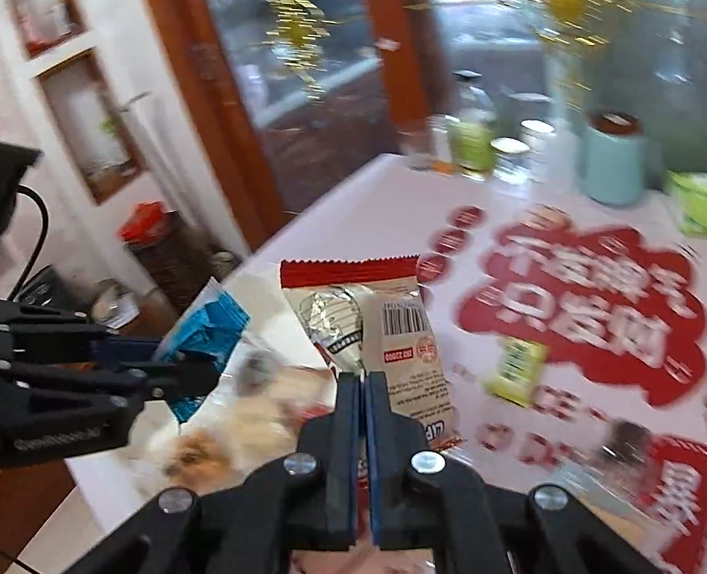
Looking from the camera, how much further away is the spot at (x=106, y=90) than the spot at (x=235, y=397)?
(1) 85 centimeters (2) 181 centimeters
=> 1
am i right that the spot at (x=53, y=436) is further from camera than the spot at (x=429, y=65)
(1) Yes (2) No
=> 2
How far back from the lens is the spot at (x=491, y=306)?
(1) 46 centimeters (2) 68 centimeters (3) 101 centimeters
=> 1
Depth order question: does the spot at (x=398, y=236) come after the spot at (x=74, y=252) going away from the camera?
(1) Yes (2) No
=> 2
What distance separates the spot at (x=429, y=65) from the spot at (x=74, y=252)?
(1) 151 centimeters (2) 93 centimeters
=> 1
